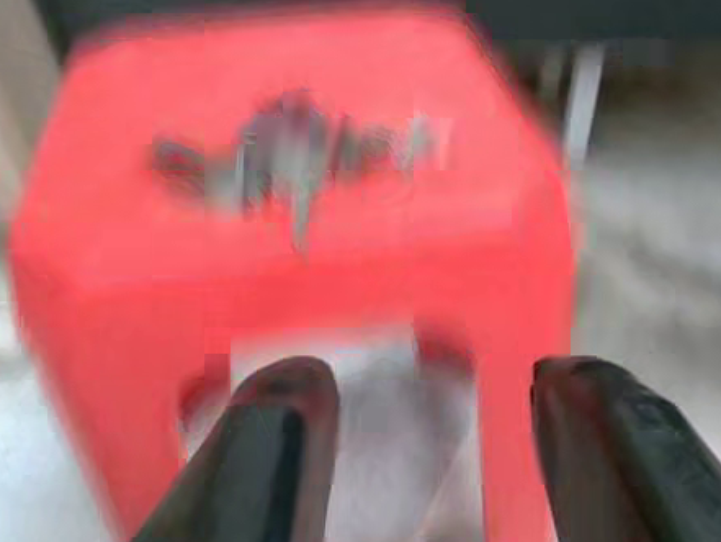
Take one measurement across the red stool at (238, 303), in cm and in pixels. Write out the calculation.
Physical size ≈ 26.1 cm
Opposite edges: (16, 288), (569, 326)
Size in the image = √((569 - 16)² + (326 - 288)²) = 554 px
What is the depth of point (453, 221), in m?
0.289
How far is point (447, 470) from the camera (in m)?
0.718
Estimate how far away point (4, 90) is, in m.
0.784
